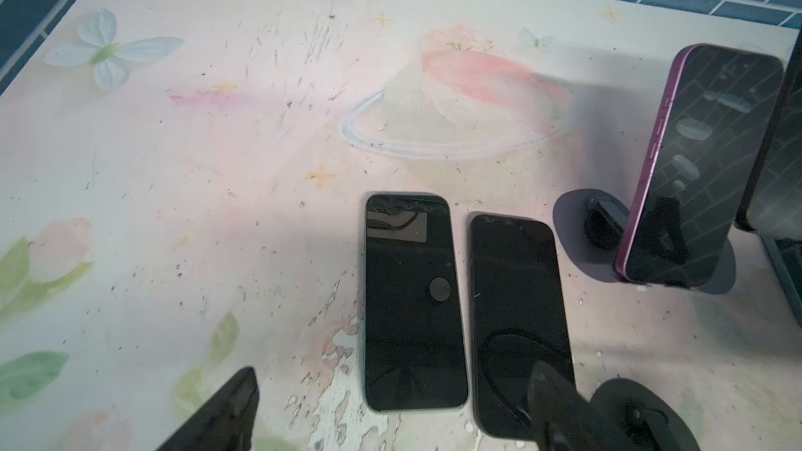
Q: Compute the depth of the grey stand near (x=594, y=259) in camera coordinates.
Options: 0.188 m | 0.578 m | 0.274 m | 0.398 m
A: 0.274 m
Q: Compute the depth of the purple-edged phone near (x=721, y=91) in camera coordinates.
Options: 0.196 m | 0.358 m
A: 0.196 m
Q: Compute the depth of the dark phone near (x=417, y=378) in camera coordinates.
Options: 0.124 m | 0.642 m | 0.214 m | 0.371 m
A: 0.214 m
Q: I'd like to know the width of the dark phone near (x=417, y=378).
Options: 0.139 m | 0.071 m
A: 0.071 m
